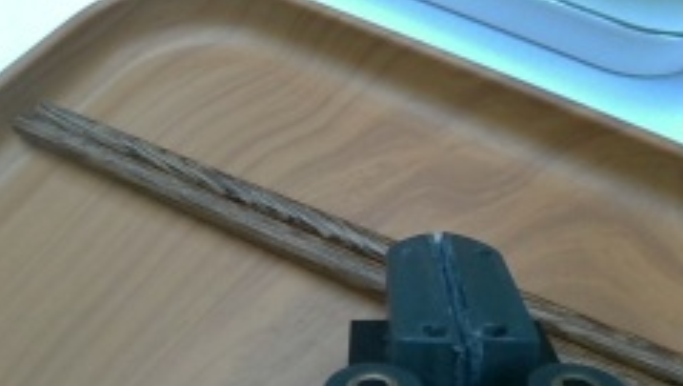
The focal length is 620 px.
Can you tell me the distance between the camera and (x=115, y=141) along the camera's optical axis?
0.137 metres

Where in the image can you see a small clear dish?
(627, 30)

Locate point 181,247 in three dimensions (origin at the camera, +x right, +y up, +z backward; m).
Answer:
(-0.031, -0.011, -0.122)

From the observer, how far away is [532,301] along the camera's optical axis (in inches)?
4.50

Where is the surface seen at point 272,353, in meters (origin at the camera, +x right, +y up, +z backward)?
(-0.012, -0.028, -0.108)

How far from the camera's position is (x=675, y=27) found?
0.163m

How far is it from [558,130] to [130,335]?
0.096 meters

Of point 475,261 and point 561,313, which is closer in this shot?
point 475,261

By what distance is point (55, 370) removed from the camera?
0.351 feet

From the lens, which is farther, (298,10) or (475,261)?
(298,10)

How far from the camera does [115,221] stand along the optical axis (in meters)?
0.125

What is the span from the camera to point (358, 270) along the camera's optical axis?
11.8cm

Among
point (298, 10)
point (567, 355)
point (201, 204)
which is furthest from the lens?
point (298, 10)

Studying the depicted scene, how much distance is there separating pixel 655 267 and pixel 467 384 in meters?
0.069

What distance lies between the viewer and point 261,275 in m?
0.118

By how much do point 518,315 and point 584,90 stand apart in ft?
0.317

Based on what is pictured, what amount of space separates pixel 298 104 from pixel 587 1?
86 millimetres

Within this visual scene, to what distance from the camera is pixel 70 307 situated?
0.114 m
